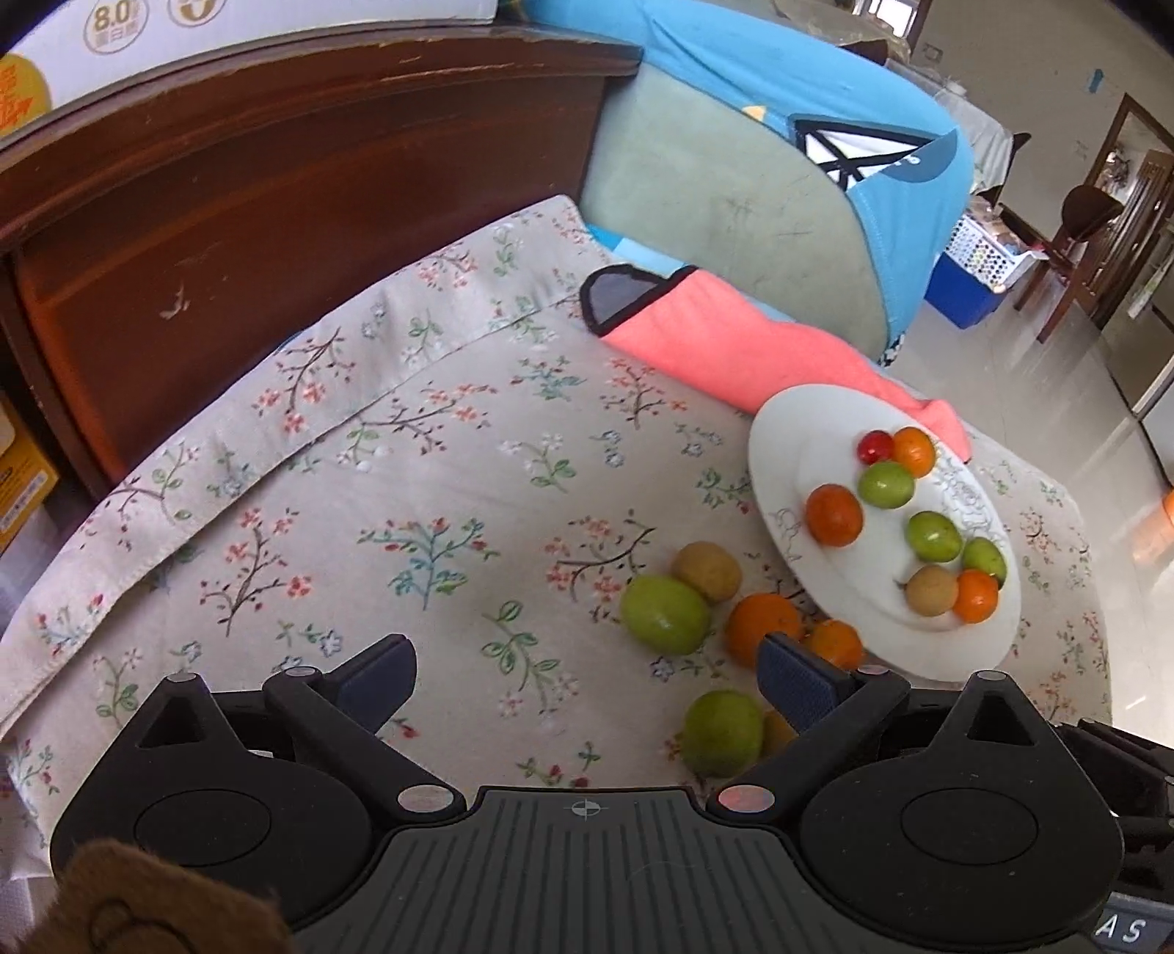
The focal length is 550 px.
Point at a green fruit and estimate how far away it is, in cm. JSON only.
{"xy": [666, 614], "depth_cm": 20.1}
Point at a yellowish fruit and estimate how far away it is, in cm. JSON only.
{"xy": [703, 564], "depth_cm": 21.7}
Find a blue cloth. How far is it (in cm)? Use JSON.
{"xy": [780, 74], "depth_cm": 30.7}
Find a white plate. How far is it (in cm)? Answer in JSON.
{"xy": [805, 435], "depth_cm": 30.4}
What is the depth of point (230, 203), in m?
0.169
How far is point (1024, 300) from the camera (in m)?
1.886
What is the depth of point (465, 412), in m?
0.272
